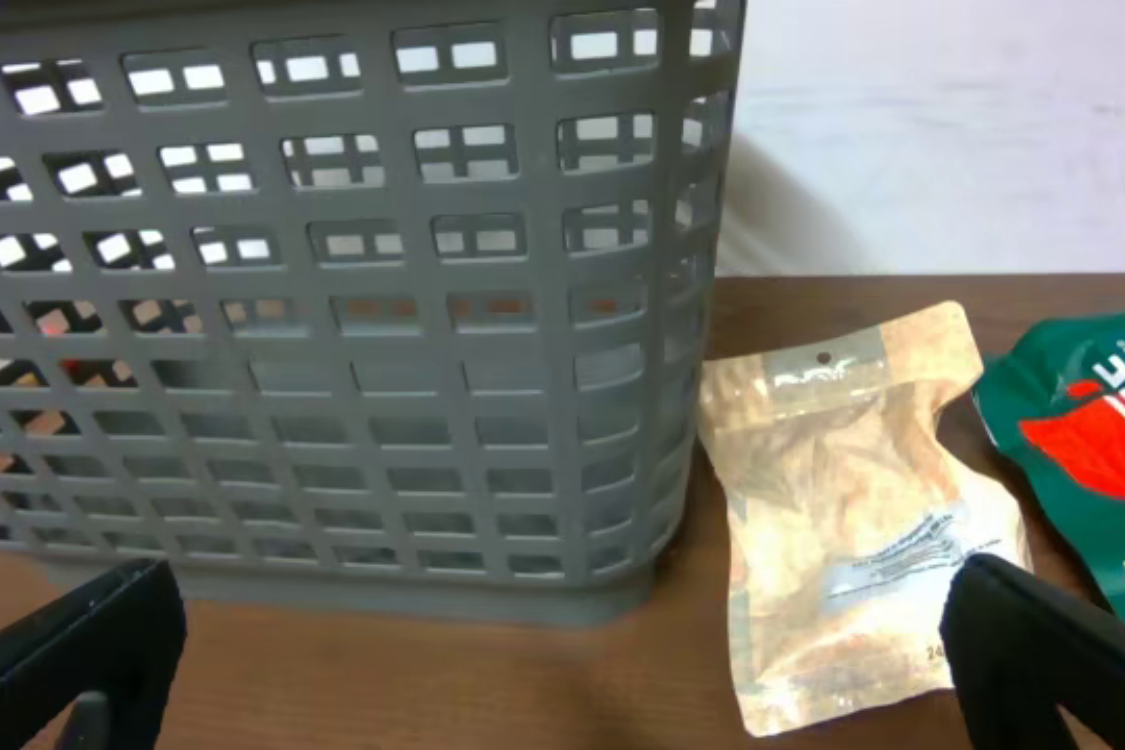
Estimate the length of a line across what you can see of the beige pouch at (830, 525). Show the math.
Real size ≈ 11.1 cm
Edges: (729, 552), (997, 483)
Apparent size = √((997 − 729)² + (552 − 483)²) = 277 px
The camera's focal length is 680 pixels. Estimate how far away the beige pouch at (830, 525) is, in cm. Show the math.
Depth = focal length × real size ÷ apparent size = 680 × 11.1 ÷ 277 = 27.2 cm
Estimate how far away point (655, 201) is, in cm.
17.3
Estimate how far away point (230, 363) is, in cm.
21.4
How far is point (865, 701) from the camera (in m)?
0.25
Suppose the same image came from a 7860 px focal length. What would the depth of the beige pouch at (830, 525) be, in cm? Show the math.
Depth = focal length × real size ÷ apparent size = 7860 × 11.1 ÷ 277 = 315.0 cm
